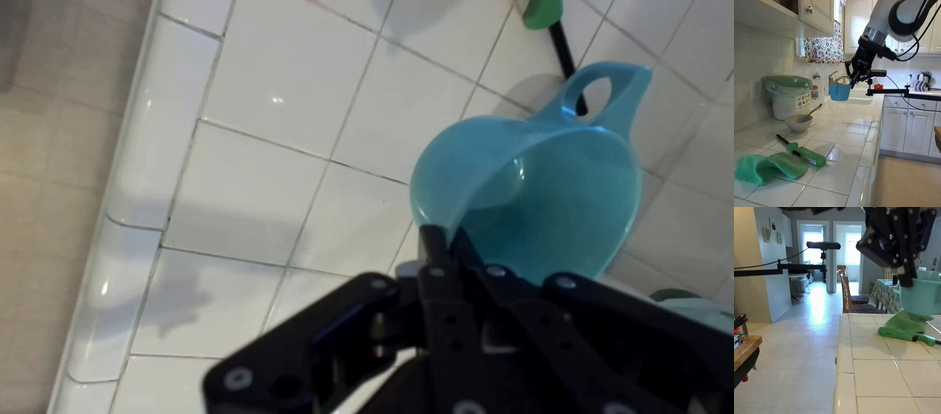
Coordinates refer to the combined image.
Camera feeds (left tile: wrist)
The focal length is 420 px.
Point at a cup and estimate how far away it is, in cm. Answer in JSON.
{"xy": [550, 208], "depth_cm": 22.0}
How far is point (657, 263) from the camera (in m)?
0.577
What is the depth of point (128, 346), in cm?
37.8
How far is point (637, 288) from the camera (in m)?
0.592
